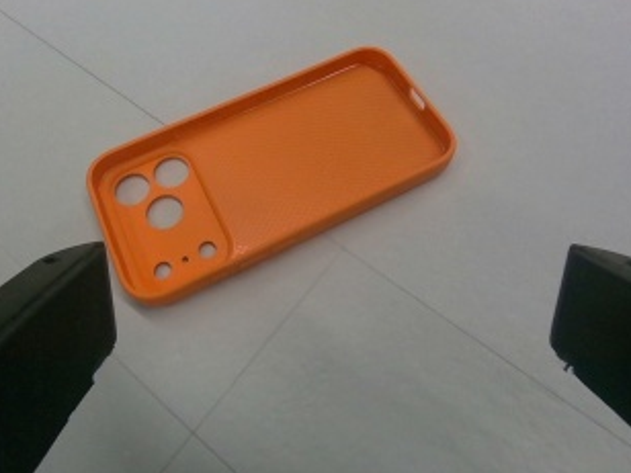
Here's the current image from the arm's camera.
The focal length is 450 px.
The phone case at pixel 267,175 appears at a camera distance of 202 millimeters.
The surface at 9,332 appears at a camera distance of 59 millimeters.
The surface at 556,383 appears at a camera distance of 167 millimeters.
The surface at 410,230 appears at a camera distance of 192 millimeters.
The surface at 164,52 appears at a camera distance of 235 millimeters.
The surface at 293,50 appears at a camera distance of 233 millimeters.
